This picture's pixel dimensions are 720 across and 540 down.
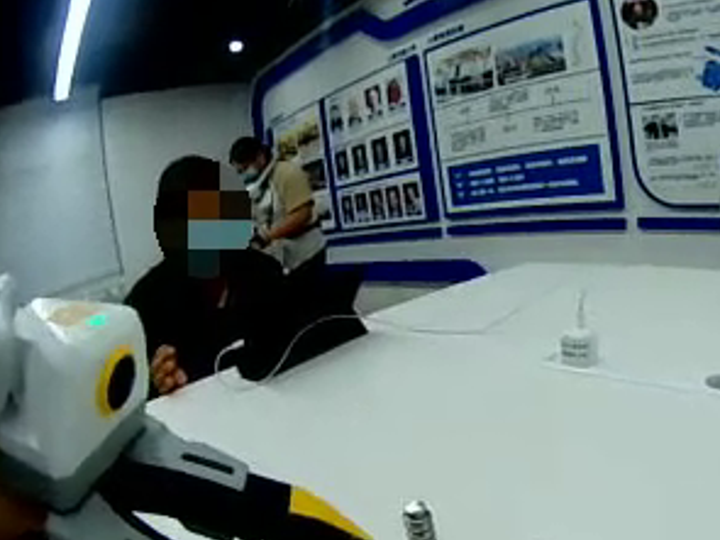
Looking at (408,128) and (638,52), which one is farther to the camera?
(408,128)

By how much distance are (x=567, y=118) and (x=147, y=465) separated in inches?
98.78

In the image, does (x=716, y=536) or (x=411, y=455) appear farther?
(x=411, y=455)

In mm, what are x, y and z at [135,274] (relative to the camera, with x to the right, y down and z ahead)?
(-2105, -32, 4465)

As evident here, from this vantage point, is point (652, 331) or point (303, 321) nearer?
point (652, 331)

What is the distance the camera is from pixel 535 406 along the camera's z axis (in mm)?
459

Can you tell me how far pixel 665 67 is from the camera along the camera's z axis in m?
1.833

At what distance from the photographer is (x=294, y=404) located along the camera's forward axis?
0.611 metres

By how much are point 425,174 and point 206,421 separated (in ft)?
9.097

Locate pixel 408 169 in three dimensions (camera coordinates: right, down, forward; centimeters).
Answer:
(29.8, -65.7, 332.8)

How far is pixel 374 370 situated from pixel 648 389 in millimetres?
357

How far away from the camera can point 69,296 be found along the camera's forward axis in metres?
4.073

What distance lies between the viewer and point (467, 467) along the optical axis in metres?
0.377

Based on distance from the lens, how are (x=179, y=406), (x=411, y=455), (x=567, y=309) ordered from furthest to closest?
1. (x=567, y=309)
2. (x=179, y=406)
3. (x=411, y=455)

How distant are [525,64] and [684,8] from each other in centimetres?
89.1

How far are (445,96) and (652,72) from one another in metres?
1.289

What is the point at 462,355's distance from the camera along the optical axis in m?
0.655

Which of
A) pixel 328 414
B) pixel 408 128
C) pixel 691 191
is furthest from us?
pixel 408 128

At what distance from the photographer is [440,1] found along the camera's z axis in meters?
2.804

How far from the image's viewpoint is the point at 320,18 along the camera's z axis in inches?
149.58

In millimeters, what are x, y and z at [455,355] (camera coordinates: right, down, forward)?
(125, 112, 660)

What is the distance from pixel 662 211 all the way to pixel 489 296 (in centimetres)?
153.7

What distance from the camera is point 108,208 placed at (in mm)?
4300
